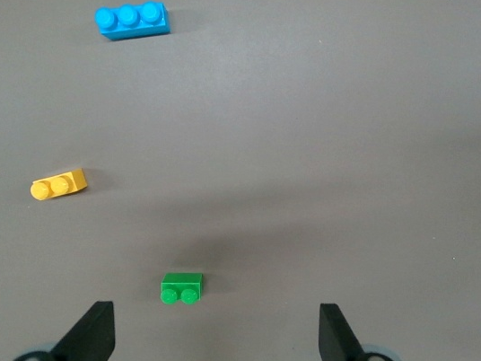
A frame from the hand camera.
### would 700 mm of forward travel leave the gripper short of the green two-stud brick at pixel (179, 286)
no

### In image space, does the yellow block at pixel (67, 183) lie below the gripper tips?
no

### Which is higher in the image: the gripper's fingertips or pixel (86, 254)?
pixel (86, 254)

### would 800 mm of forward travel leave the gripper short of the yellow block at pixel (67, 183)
no

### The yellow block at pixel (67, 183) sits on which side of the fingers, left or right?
left

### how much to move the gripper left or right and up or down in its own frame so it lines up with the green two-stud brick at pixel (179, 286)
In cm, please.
8.9 cm to the left, 14.4 cm down

